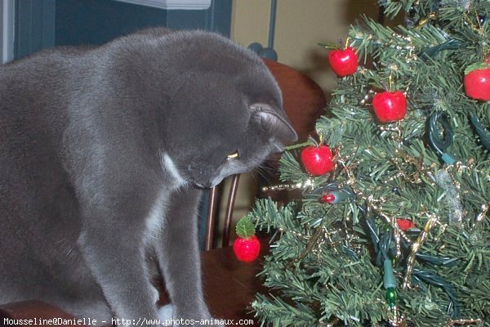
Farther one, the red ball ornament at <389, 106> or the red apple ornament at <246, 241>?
the red apple ornament

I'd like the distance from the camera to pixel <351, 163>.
approx. 86.2 centimeters

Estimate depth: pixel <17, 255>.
approx. 103.3 centimeters

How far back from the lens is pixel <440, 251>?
approx. 82.4 centimeters

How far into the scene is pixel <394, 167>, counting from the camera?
approx. 86.0 centimeters

